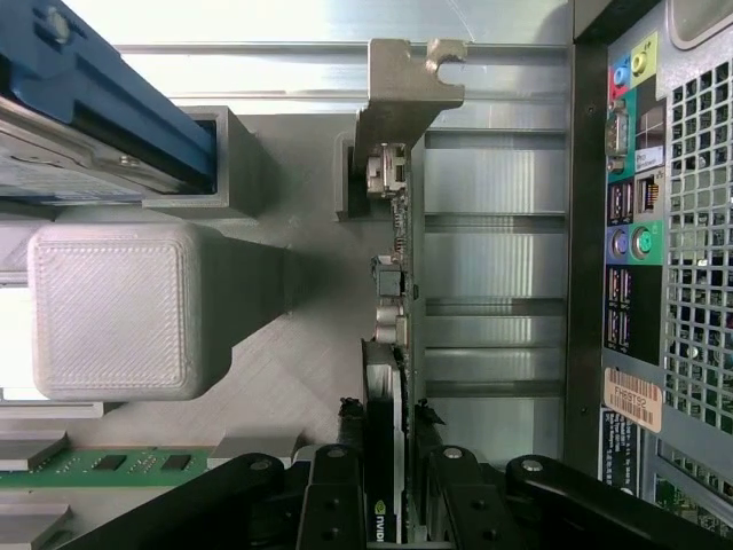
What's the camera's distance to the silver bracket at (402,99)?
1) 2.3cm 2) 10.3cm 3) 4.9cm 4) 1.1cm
2)
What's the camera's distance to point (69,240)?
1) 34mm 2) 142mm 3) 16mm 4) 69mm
4)
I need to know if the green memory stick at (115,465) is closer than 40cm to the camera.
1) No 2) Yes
2)
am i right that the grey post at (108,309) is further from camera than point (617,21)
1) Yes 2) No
2)
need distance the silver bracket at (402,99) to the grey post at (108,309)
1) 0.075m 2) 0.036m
1)
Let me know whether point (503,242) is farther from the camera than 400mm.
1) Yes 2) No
2)
